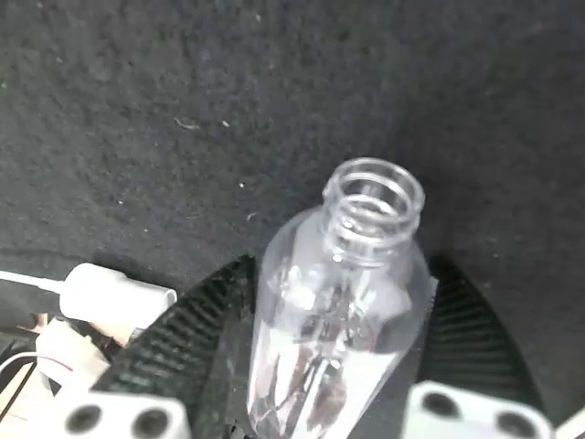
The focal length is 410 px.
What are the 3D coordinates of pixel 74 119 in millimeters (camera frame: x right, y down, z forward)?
(-63, -28, 123)

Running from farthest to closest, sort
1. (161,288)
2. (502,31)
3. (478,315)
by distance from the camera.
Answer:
(161,288)
(478,315)
(502,31)

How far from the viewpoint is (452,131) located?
90mm

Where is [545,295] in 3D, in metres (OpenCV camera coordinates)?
(0.070, 0.022, 0.112)

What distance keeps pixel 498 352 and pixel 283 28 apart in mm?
81

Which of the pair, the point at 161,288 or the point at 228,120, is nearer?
the point at 228,120

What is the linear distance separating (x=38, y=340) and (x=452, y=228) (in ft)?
0.76

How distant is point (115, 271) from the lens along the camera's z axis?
0.573ft

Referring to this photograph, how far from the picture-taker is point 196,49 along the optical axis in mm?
95

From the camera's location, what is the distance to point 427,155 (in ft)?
0.31

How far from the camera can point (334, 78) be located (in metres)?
0.09

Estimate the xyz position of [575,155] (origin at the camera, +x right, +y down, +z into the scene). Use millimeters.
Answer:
(59, -12, 85)

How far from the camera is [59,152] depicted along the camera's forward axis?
13.6 centimetres

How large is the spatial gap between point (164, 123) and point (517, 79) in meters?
0.08

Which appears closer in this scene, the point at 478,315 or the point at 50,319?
the point at 478,315

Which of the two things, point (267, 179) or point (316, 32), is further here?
point (267, 179)

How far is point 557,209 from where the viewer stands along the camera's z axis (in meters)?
0.10

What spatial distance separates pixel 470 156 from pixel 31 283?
0.21 m

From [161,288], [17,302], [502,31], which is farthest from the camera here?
[17,302]

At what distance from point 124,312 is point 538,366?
151 millimetres

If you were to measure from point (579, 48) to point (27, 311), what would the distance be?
273 millimetres

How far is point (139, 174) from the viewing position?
131 mm

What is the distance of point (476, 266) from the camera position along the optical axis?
113 mm
